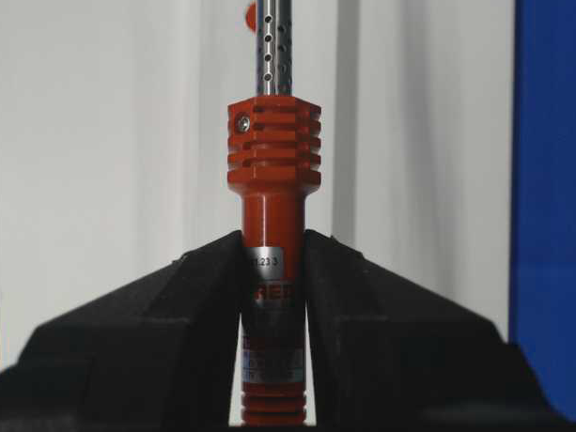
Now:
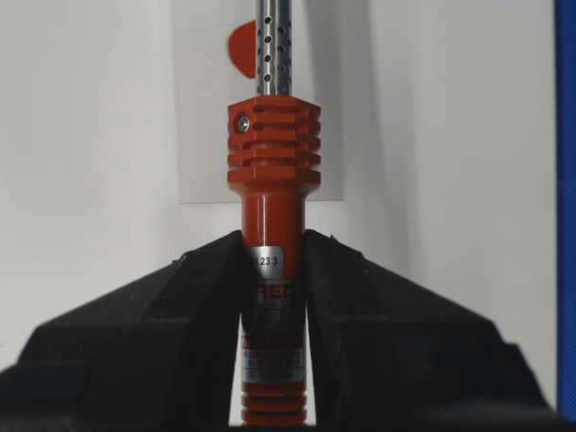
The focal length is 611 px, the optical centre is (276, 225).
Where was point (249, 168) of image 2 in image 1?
moved
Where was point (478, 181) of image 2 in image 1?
[445, 273]
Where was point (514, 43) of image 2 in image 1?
[476, 159]
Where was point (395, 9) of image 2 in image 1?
[377, 130]
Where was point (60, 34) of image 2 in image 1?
[101, 147]
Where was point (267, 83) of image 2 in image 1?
moved
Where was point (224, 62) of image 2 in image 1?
hidden
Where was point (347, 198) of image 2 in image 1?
hidden
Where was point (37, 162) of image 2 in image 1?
[78, 252]
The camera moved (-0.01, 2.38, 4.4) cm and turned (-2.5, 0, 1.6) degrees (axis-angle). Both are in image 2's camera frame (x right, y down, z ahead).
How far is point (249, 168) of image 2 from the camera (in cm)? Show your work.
Same point in image 1: it moved, so can't triangulate
Depth ~ 15.0 cm
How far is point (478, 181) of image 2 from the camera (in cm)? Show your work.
Same point in image 1: (445, 273)
Lens distortion: small
Without the rotation = (445, 273) rotated by (2.5, 0, -1.6) degrees = (446, 242)
Shift in y = 242 - 181 = 61 px
Pixels from centre = 242 - 225 = 17 px
Depth = (focal length * move down - pixels from centre * move ahead) / shift = (611 * 2.38 - 17 * 4.4) / 61 = (1454.18 - 74.8) / 61 = 1379.38 / 61 = 22.6 cm
